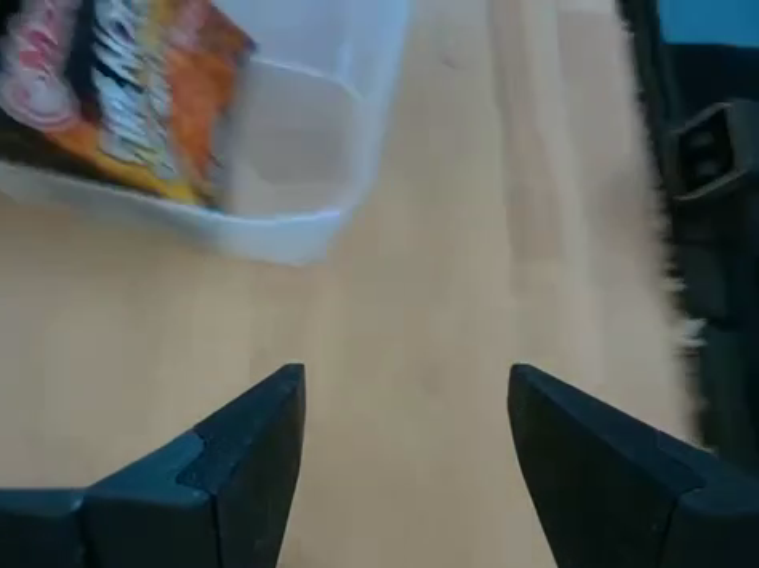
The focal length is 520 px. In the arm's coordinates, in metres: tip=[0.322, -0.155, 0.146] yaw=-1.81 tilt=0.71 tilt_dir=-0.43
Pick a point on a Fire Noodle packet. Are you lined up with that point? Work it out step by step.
Fire Noodle packet: pixel (119, 77)
Where the gripper would land if it went straight down: (328, 437)
Error right in the image ~ -0.096 m
Error up in the image ~ 0.132 m
Image right, in the arm's axes = (cos(yaw), sin(yaw)) = (cos(-1.81), sin(-1.81)) = (-0.237, -0.972)
Image up, in the arm's axes = (-sin(yaw), cos(yaw)) = (0.972, -0.237)
Move = error right * image right + error up * image up = -0.096 * (-0.237, -0.972) + 0.132 * (0.972, -0.237) = (0.151, 0.062) m
Goal = tip + move = (0.322, -0.155) + (0.151, 0.062) = (0.473, -0.093) m
Distance to move = sqrt(0.151**2 + 0.062**2) = 0.163 m
Lined up (within 0.02 m)? 0.163 >= 0.02, so no
